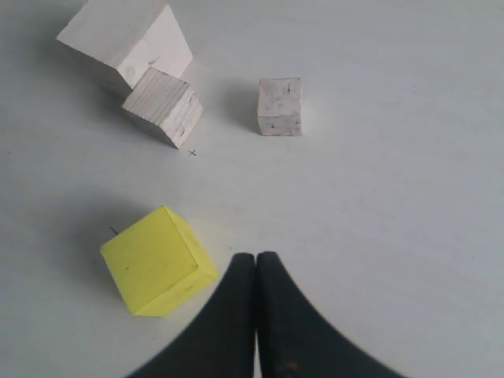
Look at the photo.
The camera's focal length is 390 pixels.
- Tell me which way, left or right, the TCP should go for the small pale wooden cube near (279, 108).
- Right.
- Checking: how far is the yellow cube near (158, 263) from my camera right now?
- 295 millimeters.
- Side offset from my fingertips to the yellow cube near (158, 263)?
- 70 millimeters to the left.
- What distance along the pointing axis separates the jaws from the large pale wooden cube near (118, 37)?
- 272 millimeters.
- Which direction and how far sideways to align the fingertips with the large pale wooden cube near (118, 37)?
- 117 millimeters to the left.
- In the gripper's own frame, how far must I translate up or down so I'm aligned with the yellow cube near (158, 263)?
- 94 millimeters down.
